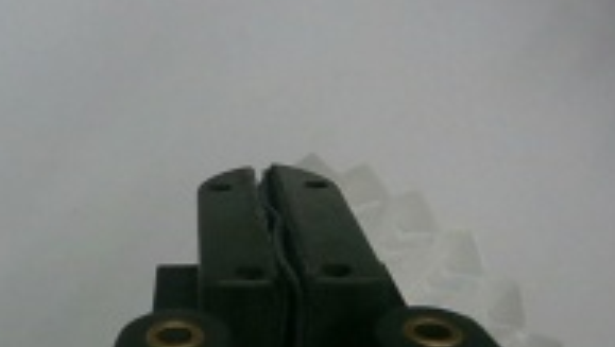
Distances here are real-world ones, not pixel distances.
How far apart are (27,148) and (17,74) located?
0.029 m

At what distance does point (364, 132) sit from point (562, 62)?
97 millimetres

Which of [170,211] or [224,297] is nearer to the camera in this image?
[224,297]

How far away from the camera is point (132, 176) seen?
231 mm

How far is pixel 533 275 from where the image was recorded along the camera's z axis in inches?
10.18

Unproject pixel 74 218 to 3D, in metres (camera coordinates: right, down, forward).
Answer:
(-0.077, 0.014, 0.219)

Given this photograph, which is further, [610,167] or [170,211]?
[610,167]

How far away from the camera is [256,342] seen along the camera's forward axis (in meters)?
0.086

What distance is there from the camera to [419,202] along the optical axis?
0.258 m

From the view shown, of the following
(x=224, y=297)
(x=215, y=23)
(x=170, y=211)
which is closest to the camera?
(x=224, y=297)

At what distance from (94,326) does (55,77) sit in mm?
91

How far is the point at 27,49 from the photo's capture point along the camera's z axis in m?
0.240

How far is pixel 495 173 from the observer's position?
0.273 metres

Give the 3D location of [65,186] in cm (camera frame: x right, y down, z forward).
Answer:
(-8.1, 0.4, 22.3)

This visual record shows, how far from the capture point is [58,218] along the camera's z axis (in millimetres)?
218

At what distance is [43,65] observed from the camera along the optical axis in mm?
239

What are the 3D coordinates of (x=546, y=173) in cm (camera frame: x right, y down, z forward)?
(9.0, 0.1, 27.9)

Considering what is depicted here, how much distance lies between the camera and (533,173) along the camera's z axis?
278 mm

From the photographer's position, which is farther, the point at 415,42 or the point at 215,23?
the point at 415,42

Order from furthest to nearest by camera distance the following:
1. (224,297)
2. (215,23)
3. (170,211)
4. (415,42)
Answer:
1. (415,42)
2. (215,23)
3. (170,211)
4. (224,297)

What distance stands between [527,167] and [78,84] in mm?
171

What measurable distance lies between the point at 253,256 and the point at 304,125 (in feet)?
0.553
